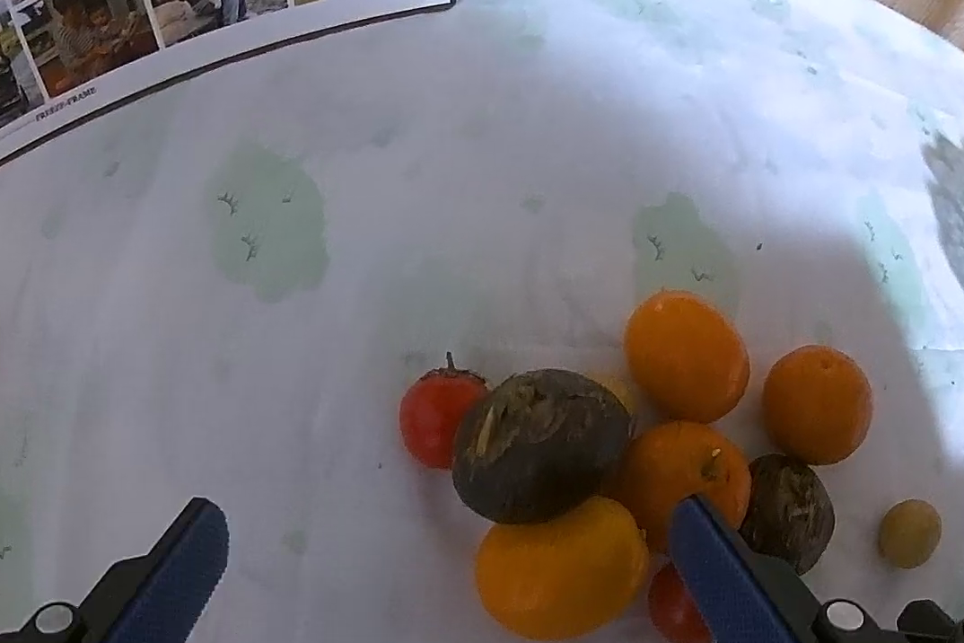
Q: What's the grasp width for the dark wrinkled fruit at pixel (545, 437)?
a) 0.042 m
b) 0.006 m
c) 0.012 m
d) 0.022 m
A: a) 0.042 m
